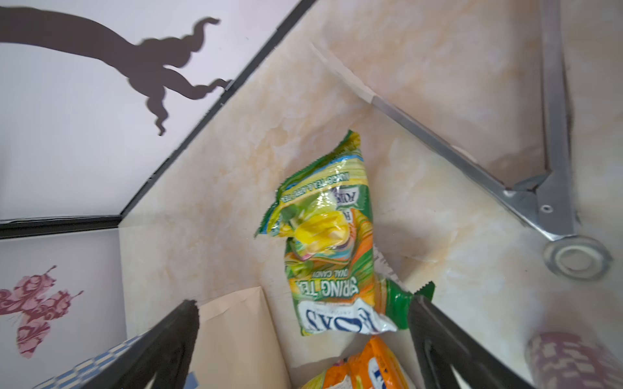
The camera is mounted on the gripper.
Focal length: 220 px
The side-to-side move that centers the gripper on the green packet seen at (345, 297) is 3 centimetres to the right.
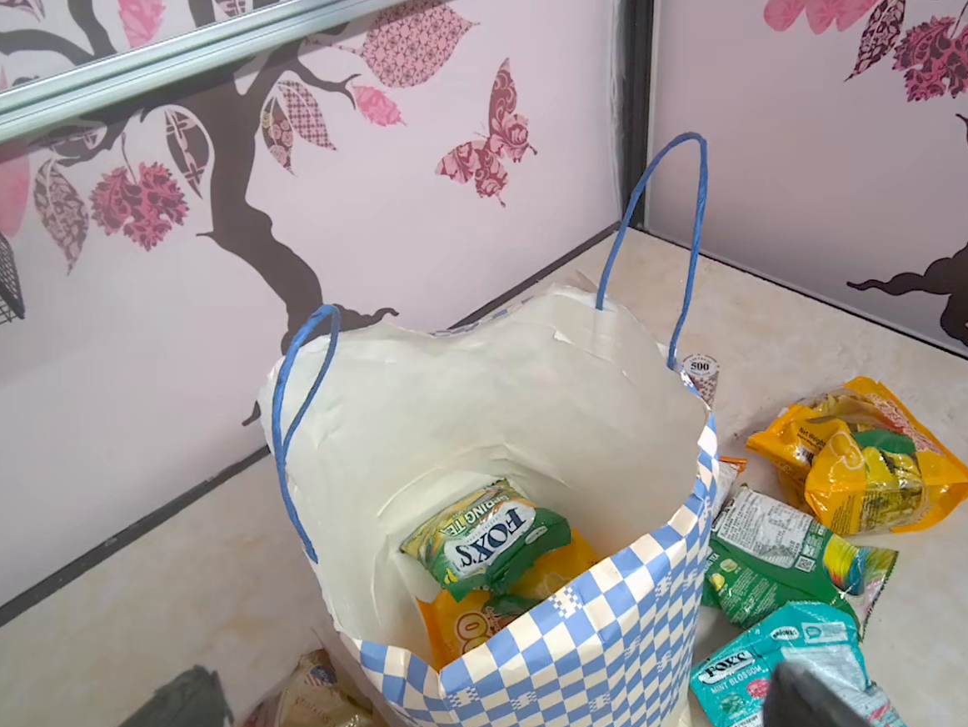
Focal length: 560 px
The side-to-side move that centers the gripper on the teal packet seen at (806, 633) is 25 centimetres to the right.
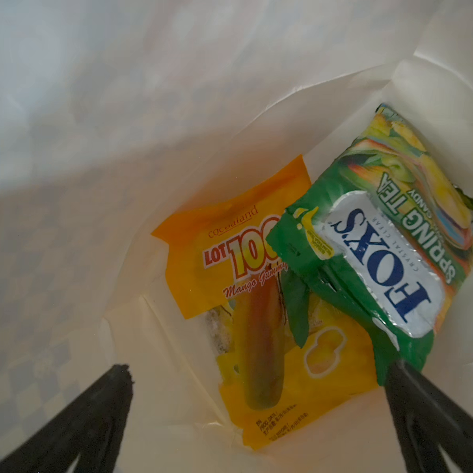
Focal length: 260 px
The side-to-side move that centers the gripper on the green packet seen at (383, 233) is 7 centimetres to the right.
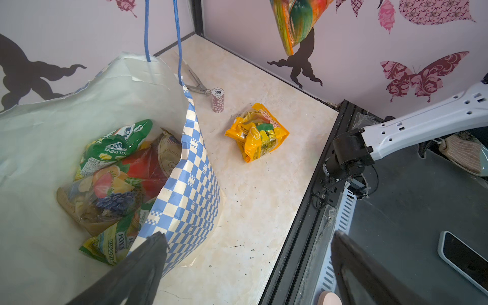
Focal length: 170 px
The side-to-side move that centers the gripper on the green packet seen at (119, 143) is 23 centimetres to the left.
